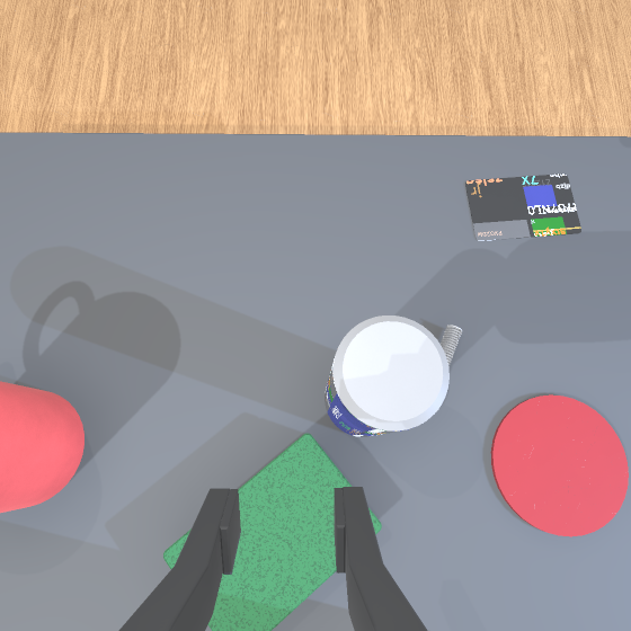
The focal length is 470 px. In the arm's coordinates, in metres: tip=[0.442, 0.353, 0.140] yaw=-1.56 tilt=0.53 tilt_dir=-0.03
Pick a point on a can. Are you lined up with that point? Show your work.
Can: at (385, 378)
Where the gripper would land: (298, 477)
Error right in the image ≈ 0.042 m
Error up in the image ≈ 0.048 m
Image right, in the arm's axes = (cos(yaw), sin(yaw)) = (cos(-1.56), sin(-1.56)) = (0.011, -1.000)
Image up, in the arm's axes = (-sin(yaw), cos(yaw)) = (1.000, 0.011)
Move = error right × image right + error up × image up = 0.042 × (0.011, -1.000) + 0.048 × (1.000, 0.011) = (0.048, -0.041) m
New position = tip + move = (0.442, 0.353) + (0.048, -0.041) = (0.490, 0.312) m
Length of the move = √(0.048² + (-0.041)²) = 0.063 m
Lined up (within 0.02 m)? 0.063 ≥ 0.02, so no
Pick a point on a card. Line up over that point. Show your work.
Card: at (522, 207)
Where the gripper would land: (298, 477)
Error right in the image ≈ 0.182 m
Error up in the image ≈ 0.202 m
Image right, in the arm's axes = (cos(yaw), sin(yaw)) = (cos(-1.56), sin(-1.56)) = (0.011, -1.000)
Image up, in the arm's axes = (-sin(yaw), cos(yaw)) = (1.000, 0.011)
Move = error right × image right + error up × image up = 0.182 × (0.011, -1.000) + 0.202 × (1.000, 0.011) = (0.204, -0.180) m
New position = tip + move = (0.442, 0.353) + (0.204, -0.180) = (0.646, 0.173) m
Length of the move = √(0.204² + (-0.180)²) = 0.272 m
Lined up before moving (within 0.02 m)? 0.272 ≥ 0.02, so no
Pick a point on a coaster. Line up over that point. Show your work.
Coaster: at (559, 465)
Where the gripper would land: (298, 477)
Error right in the image ≈ 0.179 m
Error up in the image ≈ 0.003 m
Image right, in the arm's axes = (cos(yaw), sin(yaw)) = (cos(-1.56), sin(-1.56)) = (0.011, -1.000)
Image up, in the arm's axes = (-sin(yaw), cos(yaw)) = (1.000, 0.011)
Move = error right × image right + error up × image up = 0.179 × (0.011, -1.000) + 0.003 × (1.000, 0.011) = (0.005, -0.179) m
New position = tip + move = (0.442, 0.353) + (0.005, -0.179) = (0.447, 0.174) m
Length of the move = √(0.005² + (-0.179)²) = 0.179 m
Lined up before moving (within 0.02 m)? 0.179 ≥ 0.02, so no
